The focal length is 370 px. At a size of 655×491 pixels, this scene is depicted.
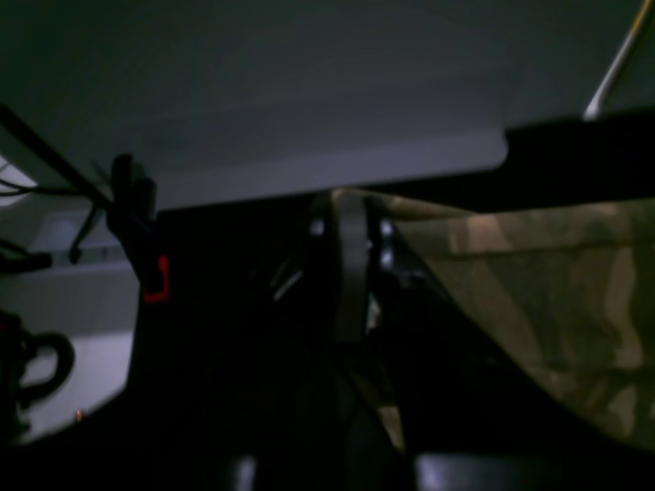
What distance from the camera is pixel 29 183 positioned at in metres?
0.529

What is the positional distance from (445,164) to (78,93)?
0.401 metres

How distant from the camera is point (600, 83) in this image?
0.410 m

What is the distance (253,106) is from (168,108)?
0.289 ft

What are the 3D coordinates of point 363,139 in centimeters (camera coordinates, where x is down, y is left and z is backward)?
(-13.1, -4.5, -45.8)

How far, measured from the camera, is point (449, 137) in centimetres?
46.2

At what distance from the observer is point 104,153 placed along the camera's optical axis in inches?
17.24

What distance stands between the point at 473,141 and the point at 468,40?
0.399 feet

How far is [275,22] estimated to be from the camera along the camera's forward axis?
0.345 metres

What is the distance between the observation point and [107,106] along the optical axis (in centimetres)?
39.4

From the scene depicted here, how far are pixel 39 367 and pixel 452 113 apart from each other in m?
0.541

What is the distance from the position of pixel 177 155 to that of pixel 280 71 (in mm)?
164

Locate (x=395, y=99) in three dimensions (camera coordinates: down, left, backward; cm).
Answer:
(-16.7, -7.8, -42.0)

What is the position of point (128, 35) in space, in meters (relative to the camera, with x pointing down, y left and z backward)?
(-0.189, 0.178, -0.341)

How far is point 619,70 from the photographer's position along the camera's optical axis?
39.6 centimetres

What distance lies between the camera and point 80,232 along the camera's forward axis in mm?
490

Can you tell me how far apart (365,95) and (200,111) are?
0.591 feet

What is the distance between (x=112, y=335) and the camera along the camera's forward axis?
41.7 cm

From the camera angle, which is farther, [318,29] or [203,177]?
[203,177]
